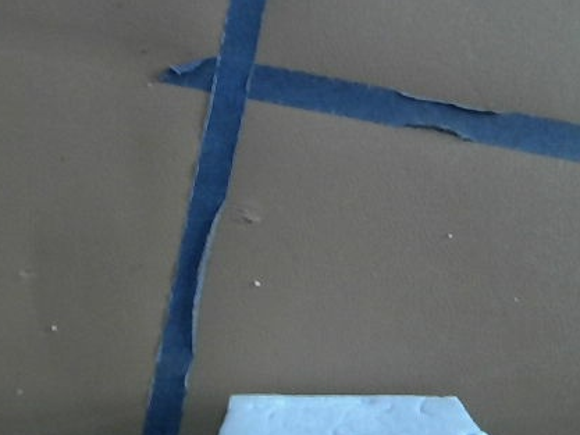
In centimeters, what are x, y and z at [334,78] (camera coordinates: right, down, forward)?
(1.2, -3.8, 17.4)

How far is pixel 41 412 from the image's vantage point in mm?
180

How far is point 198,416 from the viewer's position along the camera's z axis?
0.179 metres

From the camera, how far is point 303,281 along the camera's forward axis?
176 mm

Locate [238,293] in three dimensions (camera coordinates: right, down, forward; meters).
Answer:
(-0.014, 0.021, 0.177)

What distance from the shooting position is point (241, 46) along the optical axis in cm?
17.4

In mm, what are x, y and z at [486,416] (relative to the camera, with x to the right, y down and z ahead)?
(53, 54, 177)

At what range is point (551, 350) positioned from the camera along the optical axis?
175 millimetres

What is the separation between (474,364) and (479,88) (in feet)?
0.247

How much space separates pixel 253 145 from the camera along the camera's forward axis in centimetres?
17.5

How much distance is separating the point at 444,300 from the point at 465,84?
0.059 m

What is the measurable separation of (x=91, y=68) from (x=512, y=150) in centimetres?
11.7

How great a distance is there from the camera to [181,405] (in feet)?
0.587

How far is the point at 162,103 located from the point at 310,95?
0.134ft

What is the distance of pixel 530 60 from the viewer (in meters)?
0.172

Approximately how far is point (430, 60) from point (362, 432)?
9.8 cm

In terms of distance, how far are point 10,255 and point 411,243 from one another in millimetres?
110

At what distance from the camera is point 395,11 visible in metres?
0.173
